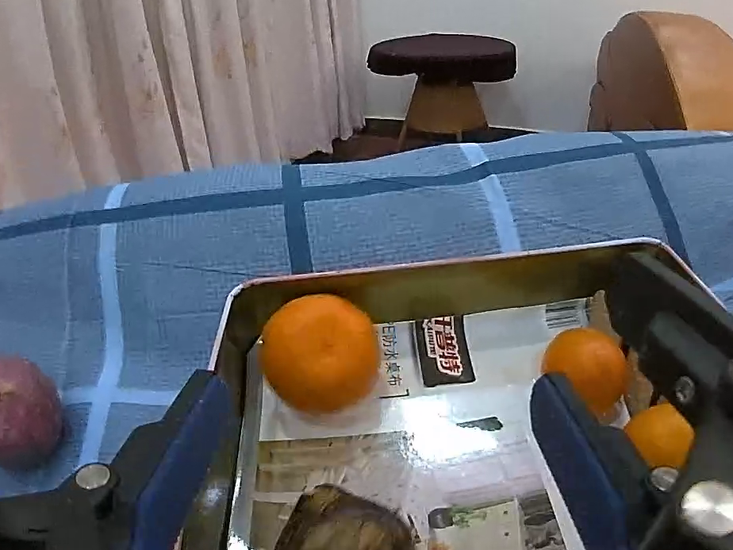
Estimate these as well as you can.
Suppose a gust pushed the orange at (320, 348) leftward in the camera's view. Would that bring it nearer to the purple round fruit at (12, 409) side to side?
A) no
B) yes
B
A mislabeled point sits on the purple round fruit at (12, 409) although it was supposed to mark the orange at (320, 348). Is the mistake an offset to the left or right?
A) left
B) right
A
